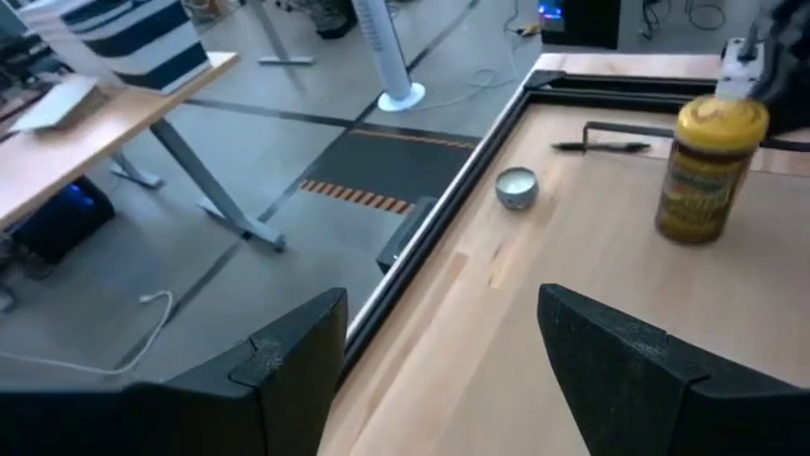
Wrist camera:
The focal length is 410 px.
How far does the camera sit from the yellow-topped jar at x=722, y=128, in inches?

10.2 inches

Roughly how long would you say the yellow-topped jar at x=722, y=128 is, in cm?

10.5 centimeters

